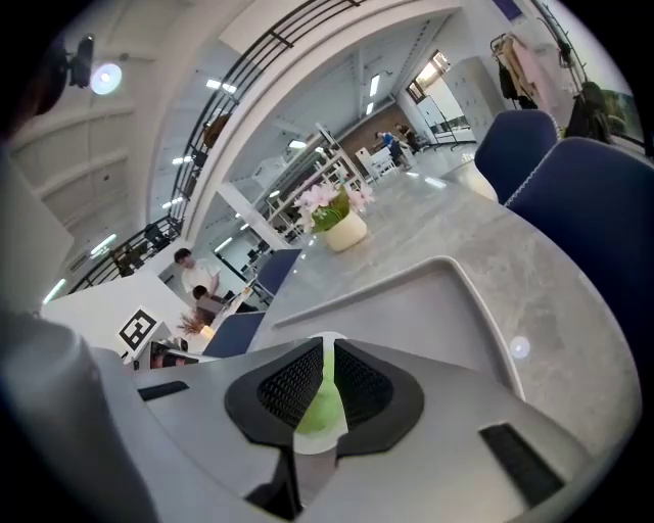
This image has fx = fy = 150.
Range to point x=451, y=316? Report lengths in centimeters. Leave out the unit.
12.8

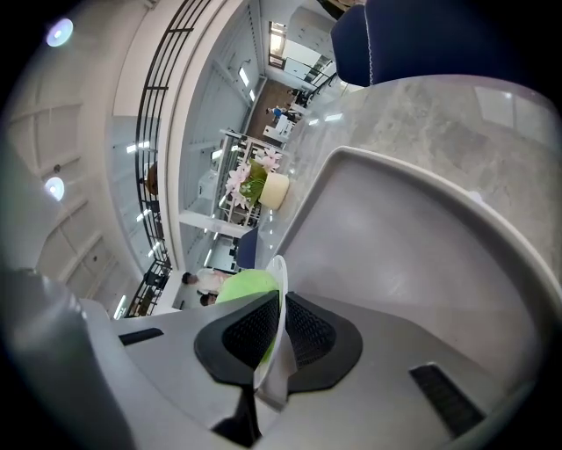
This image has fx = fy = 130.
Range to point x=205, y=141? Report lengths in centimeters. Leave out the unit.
301.8

